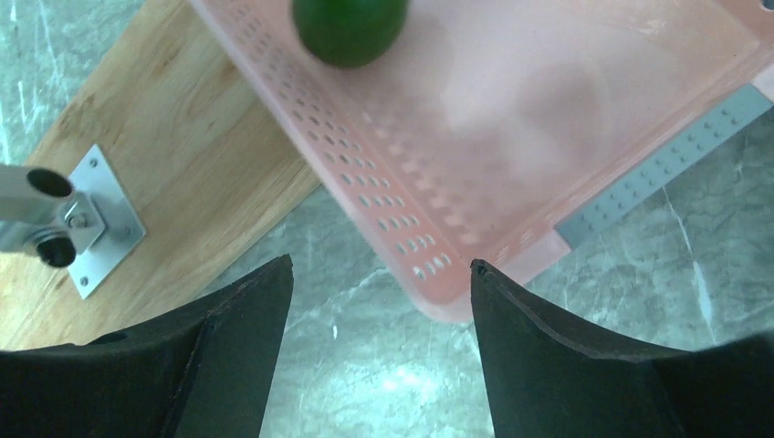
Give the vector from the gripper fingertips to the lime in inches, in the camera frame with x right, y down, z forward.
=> -0.7, -4.7, 2.4
